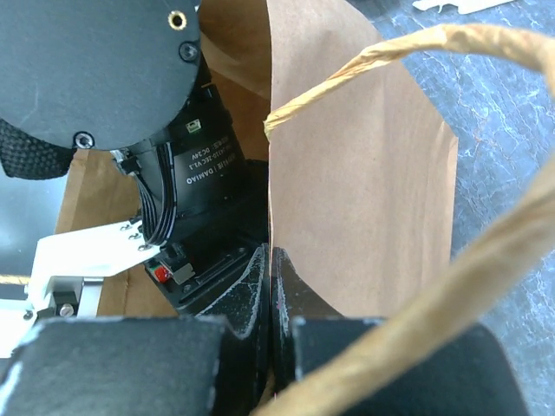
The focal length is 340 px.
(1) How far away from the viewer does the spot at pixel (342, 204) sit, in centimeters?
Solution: 17.1cm.
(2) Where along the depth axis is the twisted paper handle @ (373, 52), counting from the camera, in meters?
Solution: 0.178m.
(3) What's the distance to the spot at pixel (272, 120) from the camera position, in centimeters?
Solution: 13.7cm.
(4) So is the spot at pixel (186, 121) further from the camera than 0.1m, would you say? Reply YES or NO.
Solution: YES.
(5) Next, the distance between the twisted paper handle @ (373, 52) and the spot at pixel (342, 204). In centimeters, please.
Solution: 8.3cm.
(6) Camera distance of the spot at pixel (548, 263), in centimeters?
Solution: 37.8cm.
